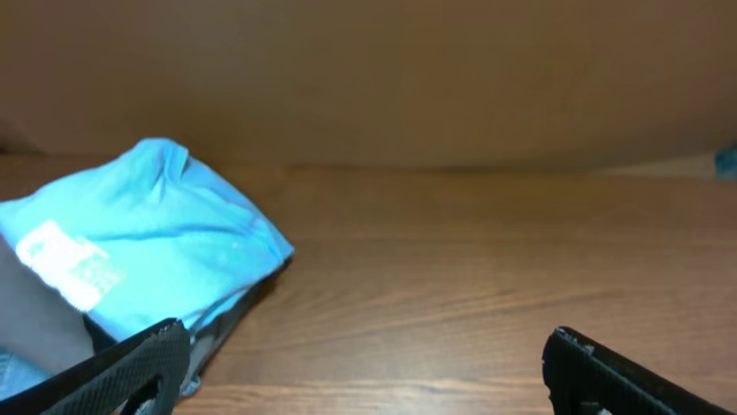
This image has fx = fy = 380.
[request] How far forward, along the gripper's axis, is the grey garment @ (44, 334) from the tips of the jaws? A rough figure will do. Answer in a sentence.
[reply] Only counting the approach direction, the grey garment @ (44, 334) is forward of the fingertip plane by 20 centimetres.
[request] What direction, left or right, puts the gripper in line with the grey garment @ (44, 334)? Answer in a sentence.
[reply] Relative to my fingers, the grey garment @ (44, 334) is on my left.
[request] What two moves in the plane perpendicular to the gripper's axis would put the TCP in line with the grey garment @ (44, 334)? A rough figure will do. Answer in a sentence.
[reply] The alignment correction needed for the grey garment @ (44, 334) in the gripper frame is 31 centimetres left and 20 centimetres down.
